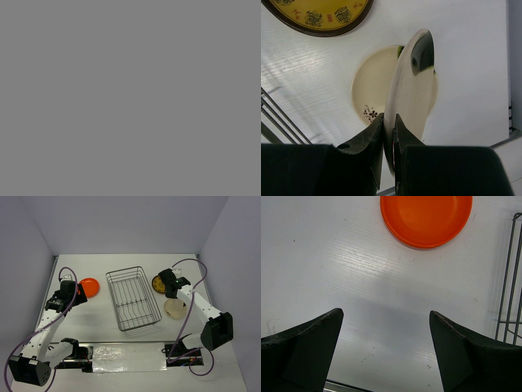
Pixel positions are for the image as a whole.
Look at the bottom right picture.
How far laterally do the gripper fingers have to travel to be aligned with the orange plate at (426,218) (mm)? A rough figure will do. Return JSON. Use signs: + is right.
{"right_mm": 65}
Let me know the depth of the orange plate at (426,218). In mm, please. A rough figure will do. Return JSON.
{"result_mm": 279}
